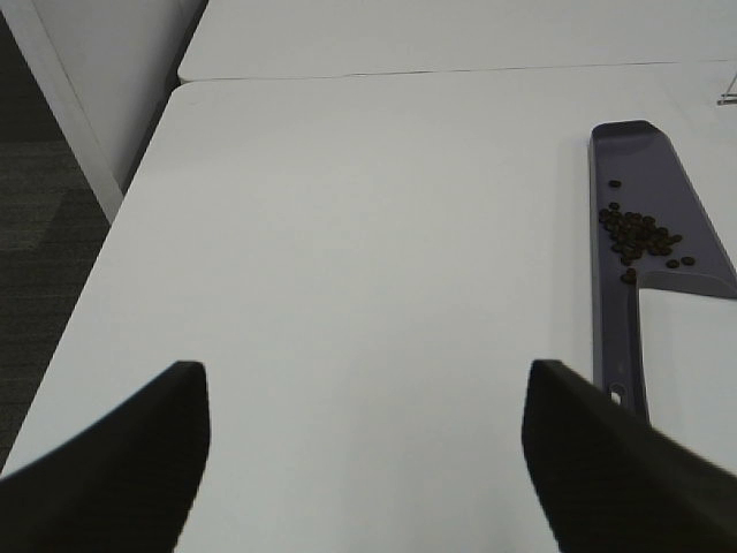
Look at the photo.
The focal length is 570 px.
how far forward must the claw go to be level with the beans @ (636, 236)
Measure in inches. Answer in JSON. -> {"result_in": 14.2}
Say whether the arm needs to shift left or right to align with the beans @ (636, 236). Answer in JSON. -> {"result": "right"}
